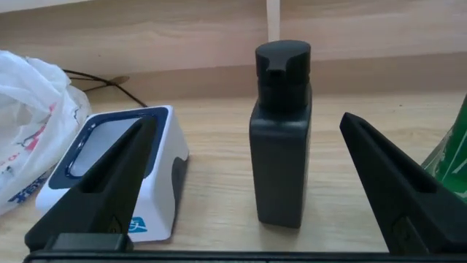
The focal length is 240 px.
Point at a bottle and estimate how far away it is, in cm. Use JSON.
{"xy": [280, 161], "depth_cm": 14.5}
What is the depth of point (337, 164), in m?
0.239
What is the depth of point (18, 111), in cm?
39.1
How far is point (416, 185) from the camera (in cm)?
8.0
